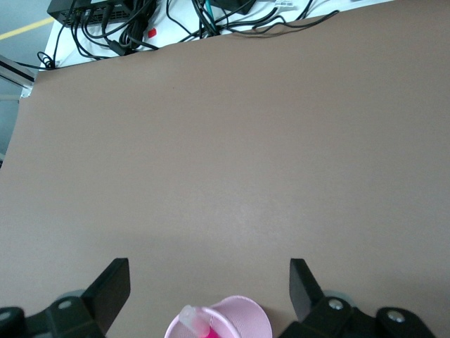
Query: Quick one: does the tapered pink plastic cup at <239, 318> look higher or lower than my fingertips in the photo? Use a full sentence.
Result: In the photo, the tapered pink plastic cup at <239, 318> appears lower than the fingertips.
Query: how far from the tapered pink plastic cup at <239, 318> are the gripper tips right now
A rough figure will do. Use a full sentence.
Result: The separation between the fingertips and the tapered pink plastic cup at <239, 318> measures 0.14m.
